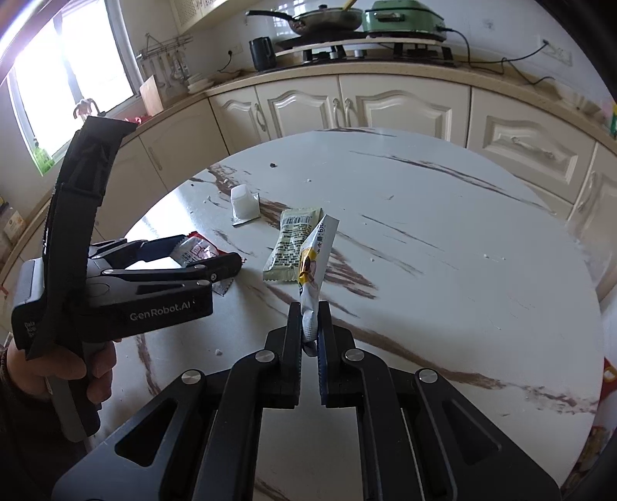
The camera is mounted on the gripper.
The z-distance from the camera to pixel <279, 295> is 170 mm.
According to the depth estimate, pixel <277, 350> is 82 mm from the camera.
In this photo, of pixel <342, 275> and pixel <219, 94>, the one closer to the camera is pixel <342, 275>.
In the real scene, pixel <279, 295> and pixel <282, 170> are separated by 184 mm, point to point.
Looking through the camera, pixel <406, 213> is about 201 mm away.
